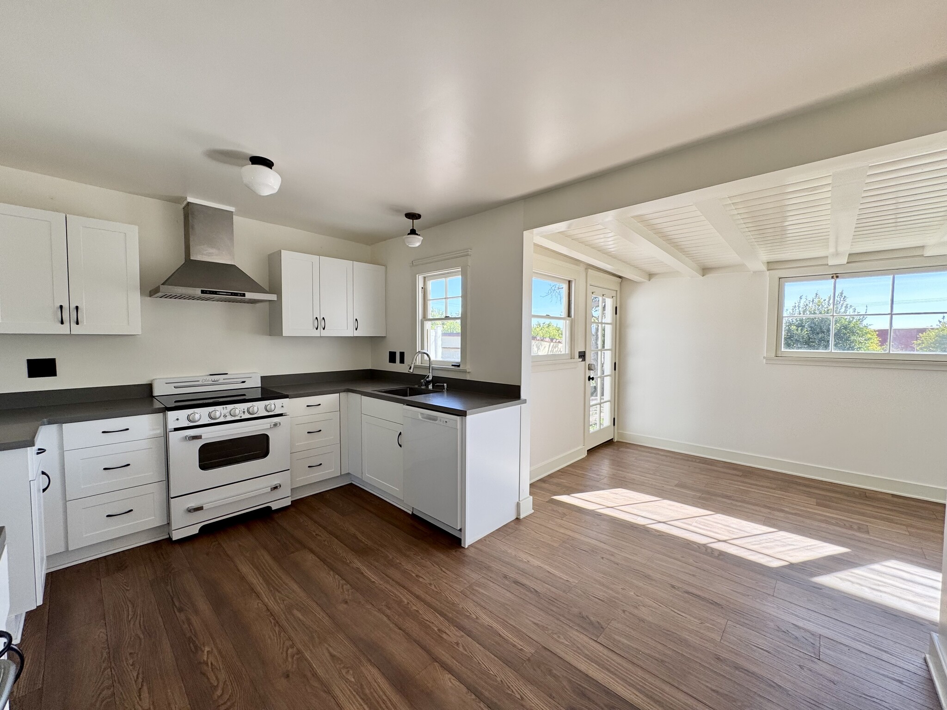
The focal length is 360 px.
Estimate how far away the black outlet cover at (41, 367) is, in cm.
255.5
